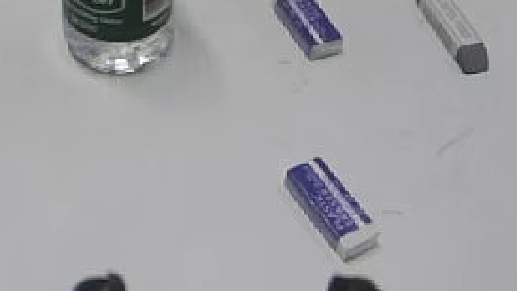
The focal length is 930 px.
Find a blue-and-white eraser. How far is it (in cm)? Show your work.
Location: (312, 184)
Edges: (300, 165), (365, 251)
Size in pixels = sqrt((365 - 300)**2 + (251 - 165)**2) = 108 px
Actual size ~ 5.0 cm
Depth = focal length * actual size / size in pixels = 930 * 5.0 / 108 = 43.1 cm
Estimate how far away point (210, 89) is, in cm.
48.5
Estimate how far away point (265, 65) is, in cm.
49.9
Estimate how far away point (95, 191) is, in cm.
43.6
